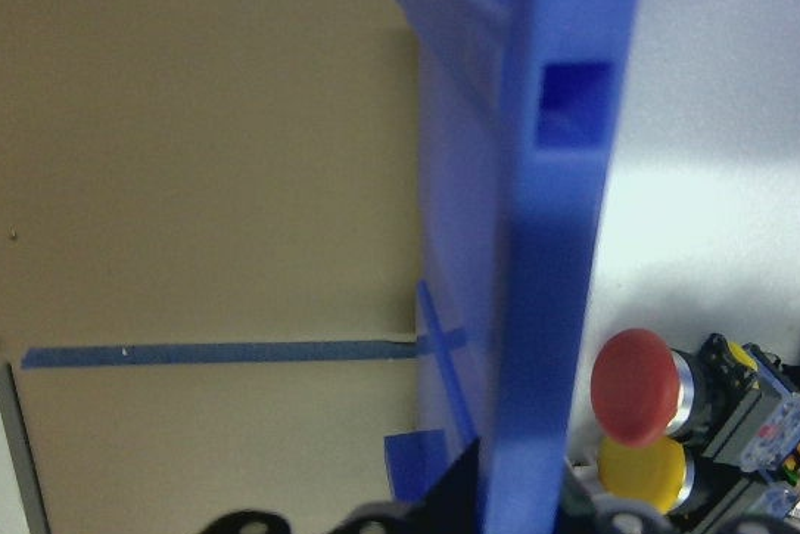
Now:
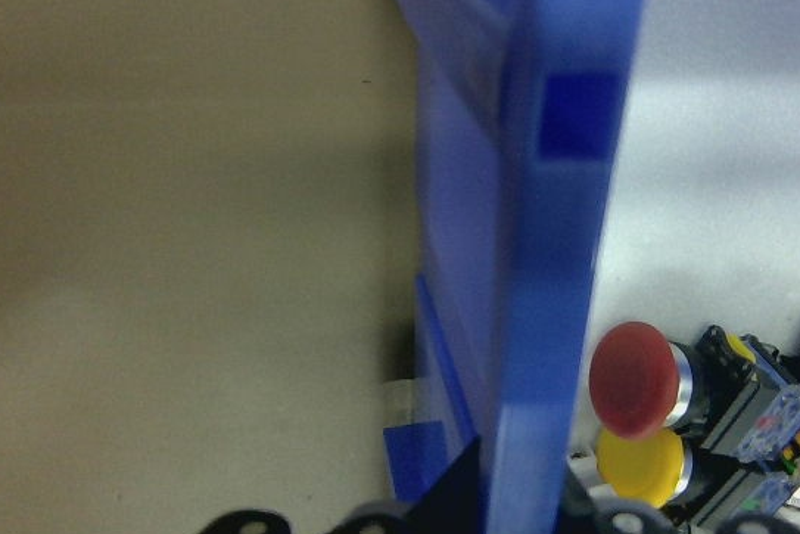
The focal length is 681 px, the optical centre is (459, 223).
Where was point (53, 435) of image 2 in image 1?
[99, 157]
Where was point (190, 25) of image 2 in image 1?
out of view
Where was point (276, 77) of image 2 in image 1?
out of view
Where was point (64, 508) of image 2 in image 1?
[103, 251]
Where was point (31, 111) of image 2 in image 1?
out of view
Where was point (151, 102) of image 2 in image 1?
out of view
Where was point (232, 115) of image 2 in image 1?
out of view
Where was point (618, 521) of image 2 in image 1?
on the gripper
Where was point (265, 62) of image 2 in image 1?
out of view
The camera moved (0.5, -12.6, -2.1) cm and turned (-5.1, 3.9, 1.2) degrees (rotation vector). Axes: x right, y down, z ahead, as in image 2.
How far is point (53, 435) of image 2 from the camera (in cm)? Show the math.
Same point in image 1: (99, 157)
Lens distortion: small
With the camera's turn undone = (99, 157) rotated by (5.1, -3.9, -1.2) degrees = (30, 100)
Disparity in y = 100 − 435 = -335 px
Pixels from centre = 100 − 223 = -123 px
Depth = (focal length × move down − pixels from centre × move ahead) ÷ disparity = (681 × (-12.6) − (-123) × (-2.1)) ÷ (-335) = (-8580.6 − 258.3) ÷ (-335) = -8838.9 ÷ (-335) = 26.4 cm
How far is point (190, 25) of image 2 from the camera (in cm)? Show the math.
Same point in image 1: out of view, so can't triangulate
Estimated depth ≈ 21.1 cm
